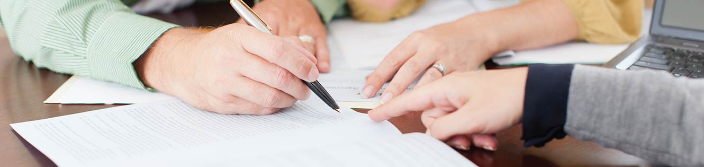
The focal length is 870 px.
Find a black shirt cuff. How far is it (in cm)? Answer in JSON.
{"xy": [545, 103], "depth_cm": 93.9}
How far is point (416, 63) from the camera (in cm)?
125.5
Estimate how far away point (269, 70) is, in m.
1.074
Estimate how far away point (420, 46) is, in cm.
128.3
